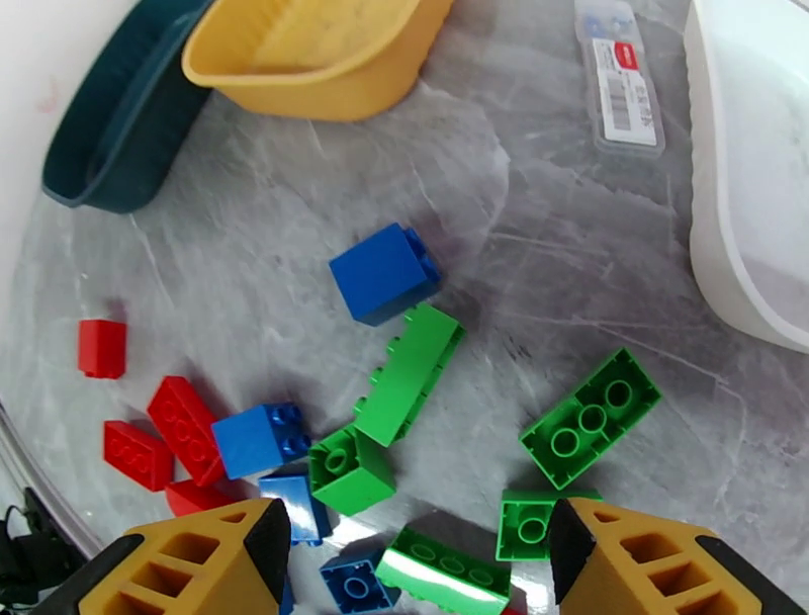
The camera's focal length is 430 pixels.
Input: Suppose wrapping paper unrolled sideways across the frame reached the red lego at (x=136, y=453) first and the long green lego at (x=402, y=385) second. Which edge, right or left, did it start at?
Output: left
Input: If the image is turned a quarter turn counterclockwise, does the long green lego at (x=402, y=385) end up lower or higher than the red lego at (x=136, y=453)?
Output: higher
